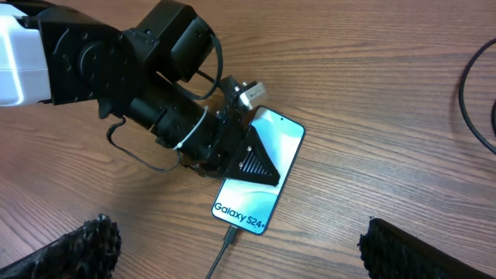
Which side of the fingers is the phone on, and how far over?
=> 0.2cm to the left
